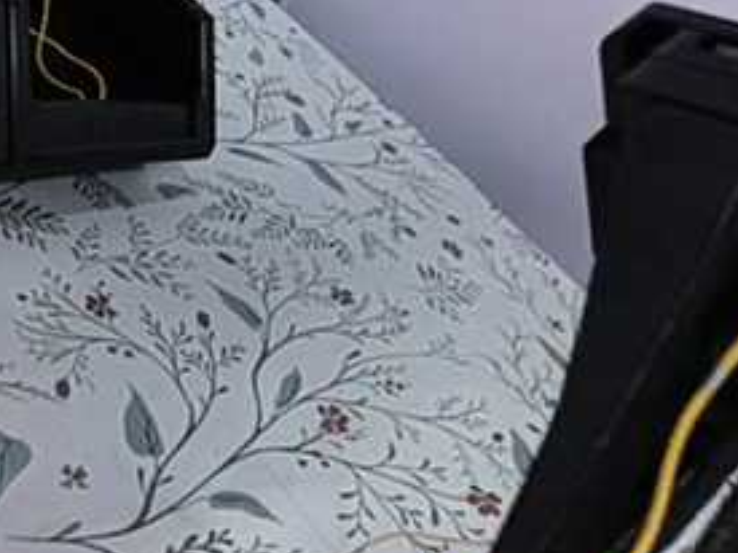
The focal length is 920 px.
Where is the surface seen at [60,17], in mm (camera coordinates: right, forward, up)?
(-174, 478, 142)

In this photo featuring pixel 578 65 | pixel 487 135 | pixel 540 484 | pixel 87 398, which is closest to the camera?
pixel 540 484

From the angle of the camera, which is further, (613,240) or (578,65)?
(578,65)

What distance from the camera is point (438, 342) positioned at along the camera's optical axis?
1.545 feet

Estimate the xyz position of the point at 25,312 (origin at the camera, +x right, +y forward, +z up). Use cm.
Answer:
(-12.9, 32.8, -1.4)

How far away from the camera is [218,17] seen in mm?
645

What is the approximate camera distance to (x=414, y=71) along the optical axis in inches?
29.04

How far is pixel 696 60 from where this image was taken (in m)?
0.126

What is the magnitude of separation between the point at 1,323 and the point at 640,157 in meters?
0.263

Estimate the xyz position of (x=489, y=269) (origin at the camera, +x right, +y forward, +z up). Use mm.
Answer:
(75, 569, 4)

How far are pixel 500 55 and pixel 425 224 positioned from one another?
19.9 cm

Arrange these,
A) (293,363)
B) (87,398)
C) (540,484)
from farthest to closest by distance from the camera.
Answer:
(293,363) → (87,398) → (540,484)

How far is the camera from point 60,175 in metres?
0.400

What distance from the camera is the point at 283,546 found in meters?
0.310

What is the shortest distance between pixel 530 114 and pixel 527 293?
180 millimetres

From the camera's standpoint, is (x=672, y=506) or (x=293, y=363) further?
(x=293, y=363)

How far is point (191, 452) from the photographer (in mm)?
322

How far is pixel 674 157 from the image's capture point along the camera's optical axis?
0.115m

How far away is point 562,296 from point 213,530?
35.3 centimetres

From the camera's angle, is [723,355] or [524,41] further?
[524,41]

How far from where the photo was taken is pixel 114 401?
32.0cm

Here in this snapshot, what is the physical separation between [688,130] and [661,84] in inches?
0.42
